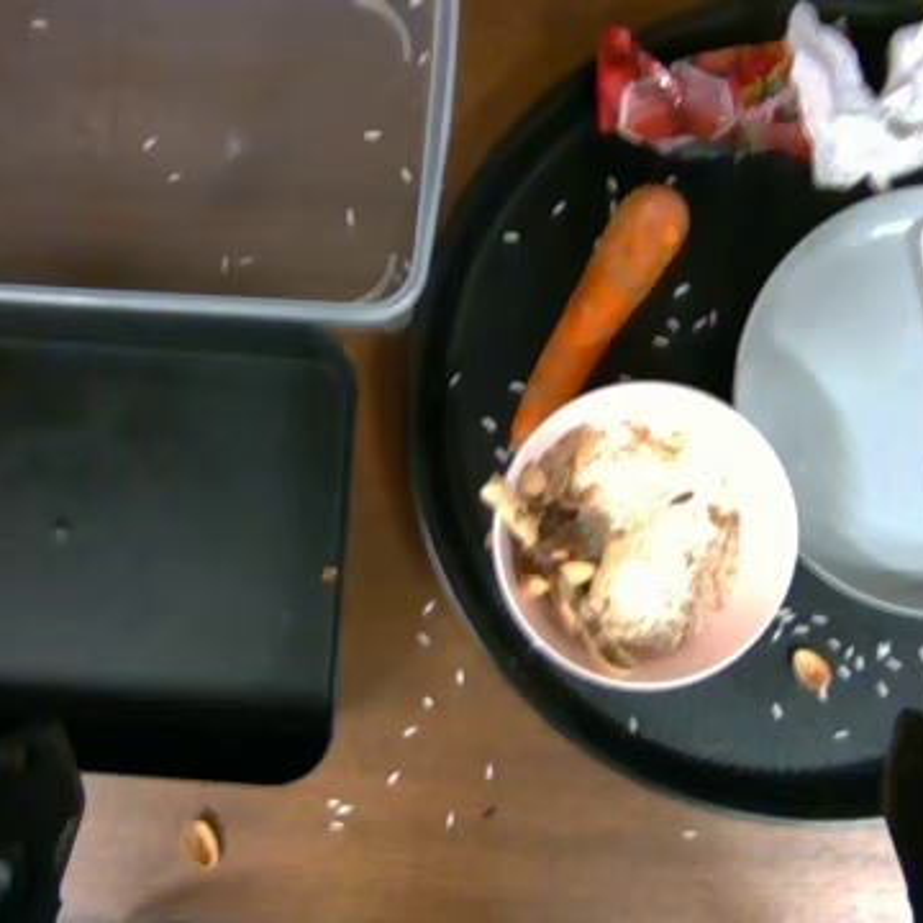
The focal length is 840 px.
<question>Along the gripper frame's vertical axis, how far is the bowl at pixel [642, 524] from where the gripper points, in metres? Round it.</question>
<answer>0.11 m down</answer>
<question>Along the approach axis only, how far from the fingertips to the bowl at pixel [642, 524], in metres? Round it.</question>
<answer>approx. 0.23 m</answer>
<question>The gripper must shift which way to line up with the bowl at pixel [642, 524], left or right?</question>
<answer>right</answer>
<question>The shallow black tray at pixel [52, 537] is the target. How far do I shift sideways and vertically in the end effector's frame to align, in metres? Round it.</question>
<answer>0.20 m to the left, 0.12 m down</answer>
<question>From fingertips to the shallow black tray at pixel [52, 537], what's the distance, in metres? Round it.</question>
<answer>approx. 0.34 m</answer>
